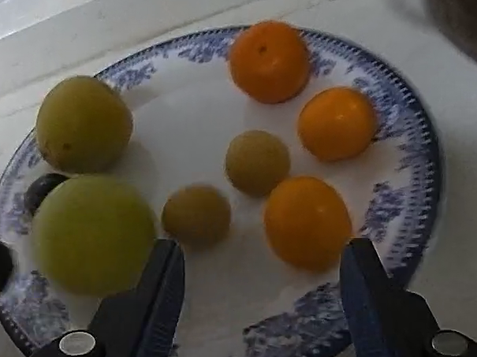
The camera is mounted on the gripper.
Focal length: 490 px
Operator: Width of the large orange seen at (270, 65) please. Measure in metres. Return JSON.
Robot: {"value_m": 0.040}
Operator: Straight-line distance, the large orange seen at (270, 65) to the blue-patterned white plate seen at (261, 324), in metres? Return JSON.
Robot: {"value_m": 0.120}
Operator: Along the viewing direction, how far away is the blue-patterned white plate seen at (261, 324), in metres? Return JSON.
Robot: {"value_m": 0.156}
